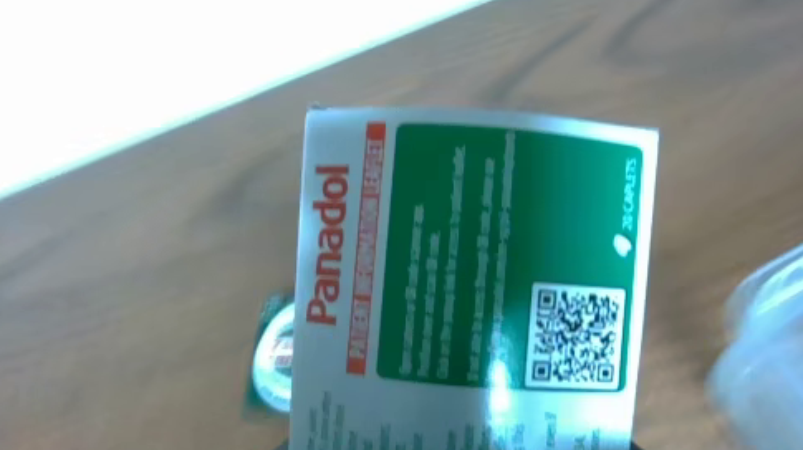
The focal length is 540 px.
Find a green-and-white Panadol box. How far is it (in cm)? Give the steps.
Pixel: (477, 209)
Endpoints: (295, 331), (639, 350)
Size in the image = sqrt((639 - 295)^2 + (350 - 331)^2) = 345 px
Real size: about 4.7 cm
Distance = focal length * real size / size in the image = 540 * 4.7 / 345 = 7.4 cm
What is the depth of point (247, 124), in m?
0.40
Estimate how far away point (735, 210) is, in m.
0.30
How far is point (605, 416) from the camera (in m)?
0.07
